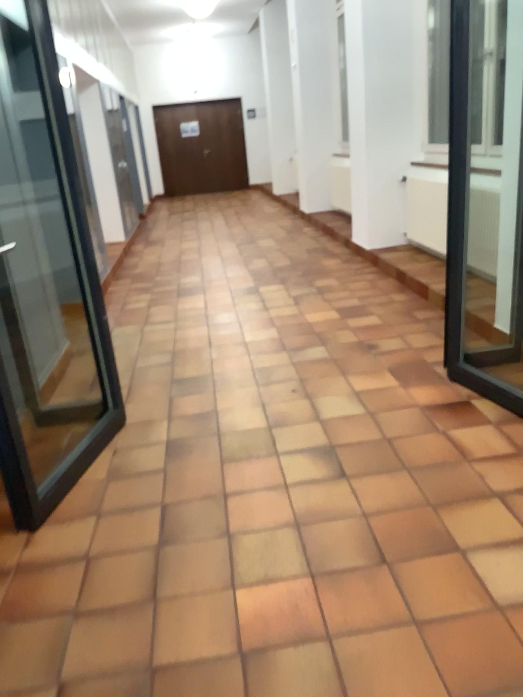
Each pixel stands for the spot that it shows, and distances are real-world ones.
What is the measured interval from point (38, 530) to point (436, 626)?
1449mm

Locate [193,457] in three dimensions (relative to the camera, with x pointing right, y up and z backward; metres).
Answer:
(-0.30, -0.52, -2.63)

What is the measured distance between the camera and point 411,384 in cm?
313

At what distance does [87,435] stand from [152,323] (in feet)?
6.19

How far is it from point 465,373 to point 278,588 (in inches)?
67.3

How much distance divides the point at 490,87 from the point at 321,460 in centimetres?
322

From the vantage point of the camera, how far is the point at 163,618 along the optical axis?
1752 mm

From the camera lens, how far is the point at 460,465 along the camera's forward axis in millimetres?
2359

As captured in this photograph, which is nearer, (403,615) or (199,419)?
(403,615)

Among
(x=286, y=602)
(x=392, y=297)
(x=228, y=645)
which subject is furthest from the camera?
(x=392, y=297)

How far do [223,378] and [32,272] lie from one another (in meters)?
1.20

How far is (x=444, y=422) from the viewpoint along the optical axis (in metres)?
2.72

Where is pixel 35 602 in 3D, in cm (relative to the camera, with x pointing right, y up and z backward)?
(-72, -83, -187)

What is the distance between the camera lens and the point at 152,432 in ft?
9.48

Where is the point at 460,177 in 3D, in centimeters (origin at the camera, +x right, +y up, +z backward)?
(95, 78, -280)

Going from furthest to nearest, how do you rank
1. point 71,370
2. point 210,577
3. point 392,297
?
1. point 392,297
2. point 71,370
3. point 210,577

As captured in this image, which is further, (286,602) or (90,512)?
(90,512)

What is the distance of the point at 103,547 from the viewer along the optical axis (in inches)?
82.2

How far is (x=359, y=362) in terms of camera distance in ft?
11.5

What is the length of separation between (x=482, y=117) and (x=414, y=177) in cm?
76

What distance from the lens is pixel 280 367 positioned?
352 cm

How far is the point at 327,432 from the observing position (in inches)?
107

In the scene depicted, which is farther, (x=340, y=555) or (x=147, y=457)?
(x=147, y=457)
